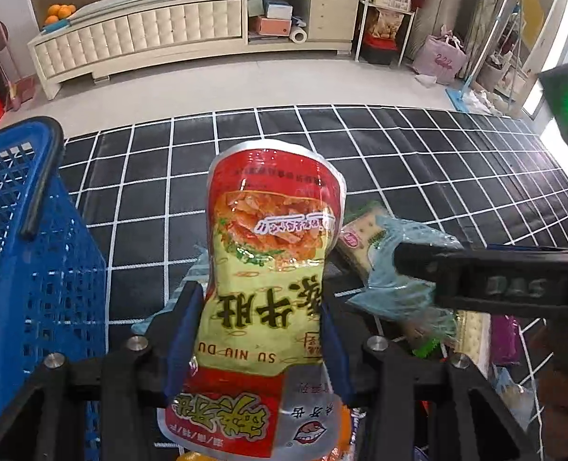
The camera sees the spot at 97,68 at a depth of 1057 mm.
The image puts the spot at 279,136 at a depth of 304 mm.
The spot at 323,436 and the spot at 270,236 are 81 mm apart.
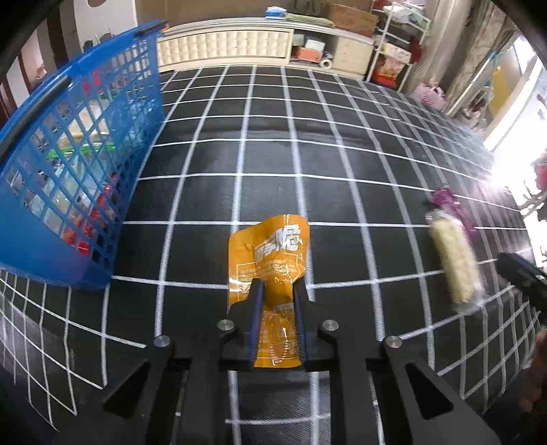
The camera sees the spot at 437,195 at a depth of 181 mm.
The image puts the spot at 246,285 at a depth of 126 mm.
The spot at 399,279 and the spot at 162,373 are 164 mm apart.
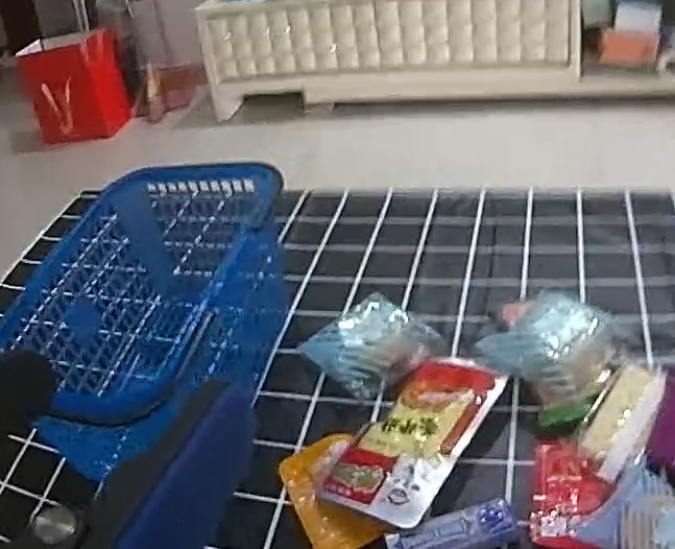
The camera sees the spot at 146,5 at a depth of 2188 mm.
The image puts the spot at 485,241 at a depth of 597 mm.
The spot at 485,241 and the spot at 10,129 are 2581 mm apart.
